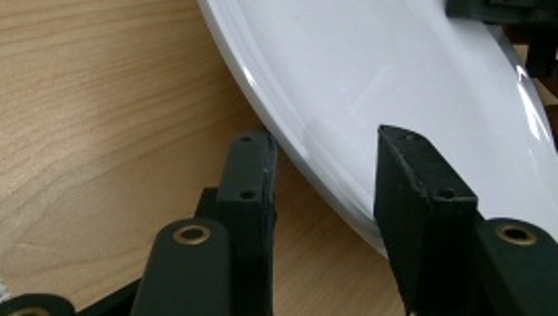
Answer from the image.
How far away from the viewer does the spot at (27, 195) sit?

Looks like 11.0 cm.

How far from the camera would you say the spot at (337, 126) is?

About 15.5 cm from the camera.

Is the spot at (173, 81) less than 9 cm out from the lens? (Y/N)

N

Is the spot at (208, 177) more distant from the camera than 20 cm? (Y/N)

N

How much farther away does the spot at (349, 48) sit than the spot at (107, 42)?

About 4.5 cm further away.

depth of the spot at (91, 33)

Roughly 13.9 cm.

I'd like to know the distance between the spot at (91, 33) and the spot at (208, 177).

They're about 5.8 cm apart.

